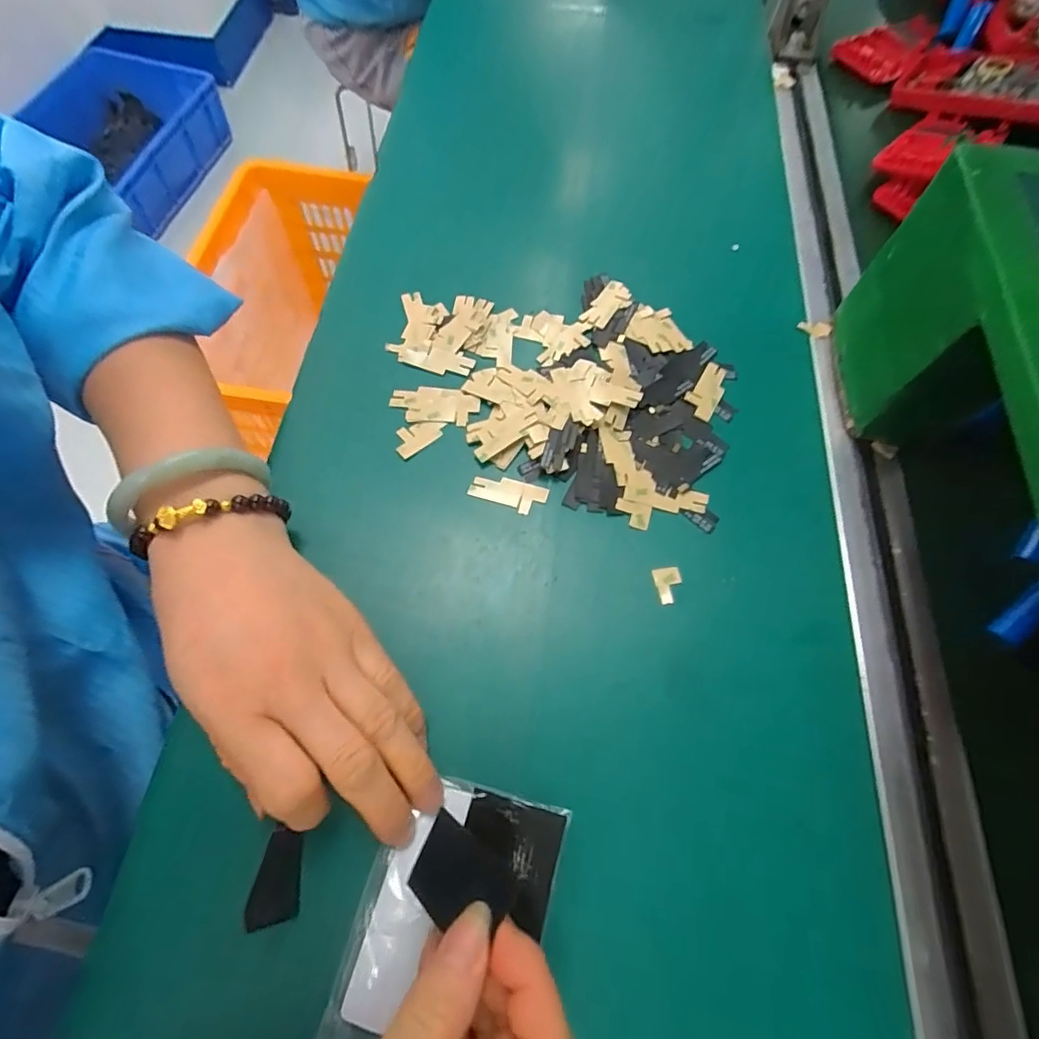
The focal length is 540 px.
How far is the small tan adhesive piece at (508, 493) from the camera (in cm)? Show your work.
Endpoints: (471, 483), (546, 502)
Actual size ≈ 4.1 cm
Size in pixels = √((546 - 471)² + (502 - 483)²) = 77 px
Depth = focal length × actual size / size in pixels = 540 × 4.1 / 77 = 28.8 cm
